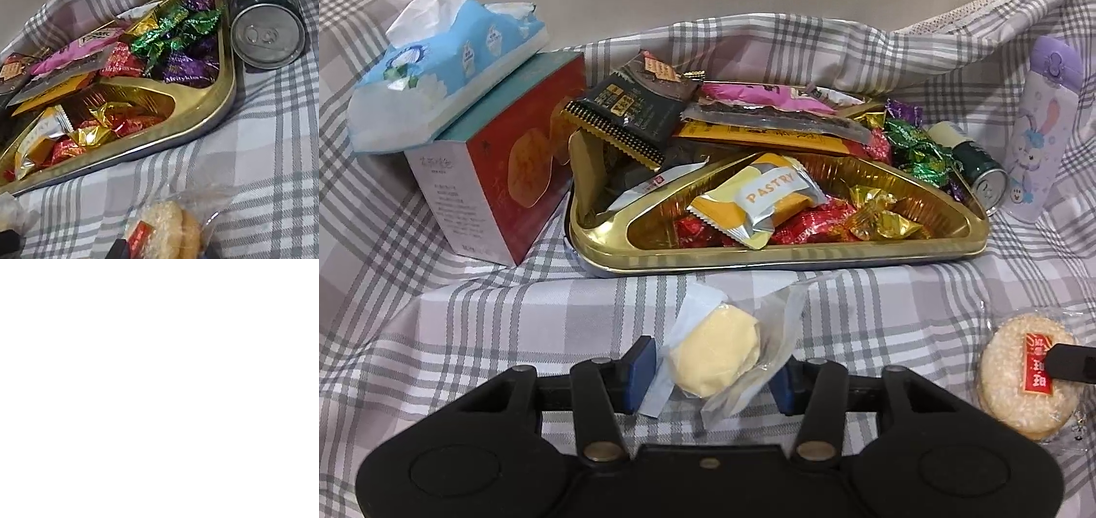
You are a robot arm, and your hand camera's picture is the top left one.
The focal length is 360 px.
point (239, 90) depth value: 26.2 centimeters
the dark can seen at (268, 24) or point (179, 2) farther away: Point (179, 2)
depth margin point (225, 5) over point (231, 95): 6.2 centimeters
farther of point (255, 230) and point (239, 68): Point (239, 68)
